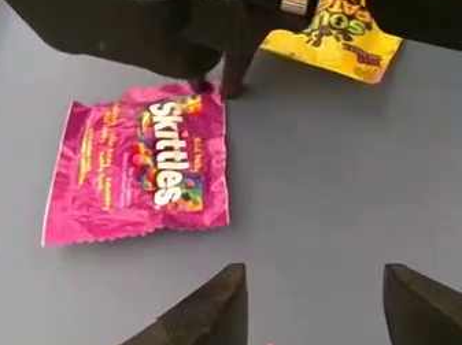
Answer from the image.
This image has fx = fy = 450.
With respect to the magenta packet at (x=140, y=173), does a leftward slide of the gripper in the camera image move it toward it or away from it?
A) toward it B) away from it
A) toward it

If the magenta packet at (x=140, y=173) stays put and the yellow candy packet at (x=344, y=44) is nudged sideways toward it, is the yellow candy packet at (x=344, y=44) nudged right or left?
A) left B) right
A) left

Which way should the gripper drift, right or left, to bump into the yellow candy packet at (x=344, y=44)?
A) left B) right
B) right

